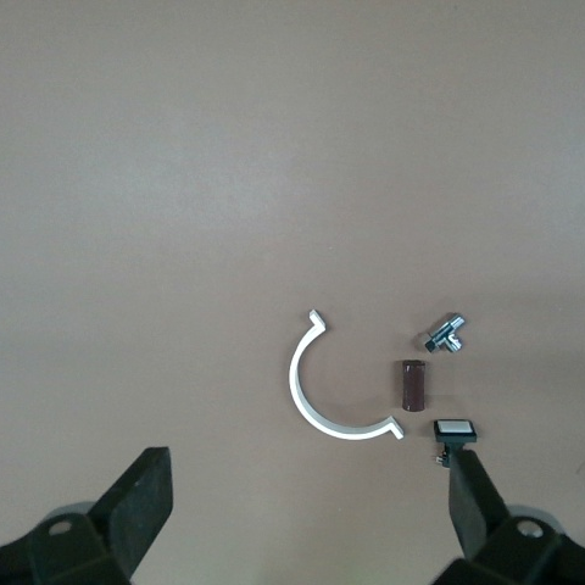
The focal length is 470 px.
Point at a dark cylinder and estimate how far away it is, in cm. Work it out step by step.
Location: (413, 368)
Edges: (413, 360), (413, 411)
Span in the image = 411 - 360 = 51 px
Physical span: about 6.5 cm
Depth = focal length * physical span / span in the image = 470 * 6.5 / 51 = 59.9 cm
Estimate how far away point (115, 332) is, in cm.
63.6
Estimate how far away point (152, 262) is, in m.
0.619
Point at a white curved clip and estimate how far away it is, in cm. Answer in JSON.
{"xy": [354, 433], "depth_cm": 61.5}
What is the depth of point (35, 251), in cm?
62.7
